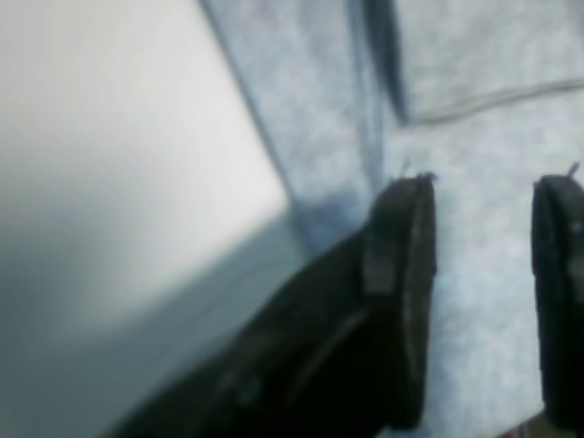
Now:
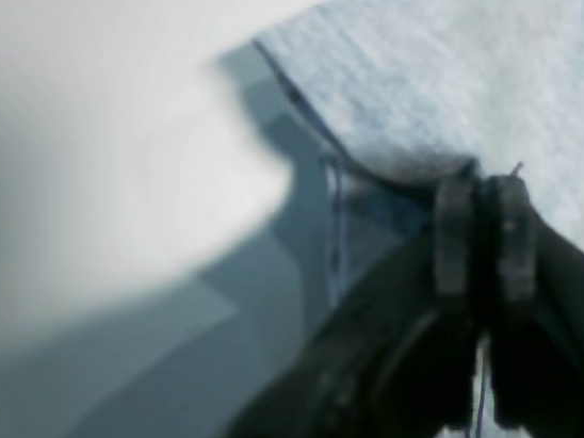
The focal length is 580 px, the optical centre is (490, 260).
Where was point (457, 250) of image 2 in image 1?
on the gripper
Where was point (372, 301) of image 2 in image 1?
on the gripper
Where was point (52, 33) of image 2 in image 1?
out of view
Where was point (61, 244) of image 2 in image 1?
out of view
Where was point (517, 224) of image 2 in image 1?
on the gripper
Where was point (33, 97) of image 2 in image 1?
out of view
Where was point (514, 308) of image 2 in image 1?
on the gripper
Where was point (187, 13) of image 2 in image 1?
out of view
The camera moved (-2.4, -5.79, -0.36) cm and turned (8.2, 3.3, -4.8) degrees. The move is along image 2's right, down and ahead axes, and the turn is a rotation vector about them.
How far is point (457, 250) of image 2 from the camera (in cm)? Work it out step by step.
Same point in image 1: it moves with the camera, so can't triangulate
Depth by eye: about 9.1 cm
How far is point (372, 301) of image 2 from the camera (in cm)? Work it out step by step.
Same point in image 1: it moves with the camera, so can't triangulate
Depth by eye: about 8.5 cm
